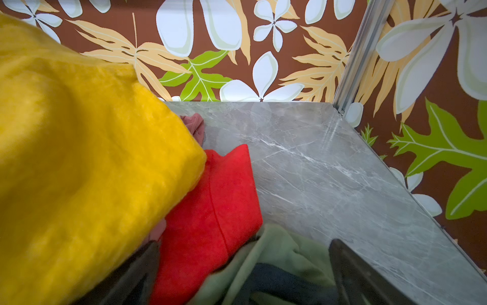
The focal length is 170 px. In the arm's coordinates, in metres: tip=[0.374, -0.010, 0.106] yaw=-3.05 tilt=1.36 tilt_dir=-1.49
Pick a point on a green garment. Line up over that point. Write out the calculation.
Green garment: at (312, 266)
Where the gripper would land: (240, 258)
Gap right in the picture ~ 0.056 m
Gap up in the picture ~ 0.009 m (measured in the arm's xy plane; from this camera angle, the point appears below the landing spot)
Picture right, in the arm's axes = (cos(yaw), sin(yaw)) = (cos(-3.05), sin(-3.05)) = (-0.996, -0.091)
Picture up, in the arm's axes = (-sin(yaw), cos(yaw)) = (0.091, -0.996)
Move = gap right * picture right + gap up * picture up = 0.056 * (-0.996, -0.091) + 0.009 * (0.091, -0.996) = (-0.055, -0.014) m
Target = tip + move = (0.374, -0.010) + (-0.055, -0.014) = (0.319, -0.024) m
Length of the move = sqrt((-0.055)**2 + (-0.014)**2) = 0.057 m
Lined up before the move (within 0.02 m)? 0.057 >= 0.02, so no
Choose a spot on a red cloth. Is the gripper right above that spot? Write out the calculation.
Red cloth: at (215, 219)
Where the gripper would land: (240, 258)
Gap right in the picture ~ -0.018 m
Gap up in the picture ~ 0.025 m
Picture right, in the arm's axes = (cos(yaw), sin(yaw)) = (cos(-3.05), sin(-3.05)) = (-0.996, -0.091)
Picture up, in the arm's axes = (-sin(yaw), cos(yaw)) = (0.091, -0.996)
Move = gap right * picture right + gap up * picture up = -0.018 * (-0.996, -0.091) + 0.025 * (0.091, -0.996) = (0.020, -0.023) m
Target = tip + move = (0.374, -0.010) + (0.020, -0.023) = (0.394, -0.033) m
Length of the move = sqrt(0.020**2 + (-0.023)**2) = 0.030 m
Lined up (within 0.02 m)? 0.030 >= 0.02, so no
